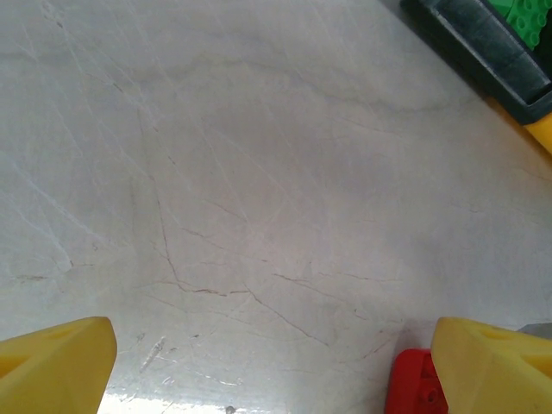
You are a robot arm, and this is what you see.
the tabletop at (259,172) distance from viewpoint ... 7.0 in.
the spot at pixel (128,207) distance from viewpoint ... 6.0 in.
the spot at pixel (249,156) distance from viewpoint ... 6.9 in.
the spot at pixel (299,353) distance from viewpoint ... 7.3 in.
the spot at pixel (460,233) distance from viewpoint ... 9.2 in.
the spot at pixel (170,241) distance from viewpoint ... 6.3 in.
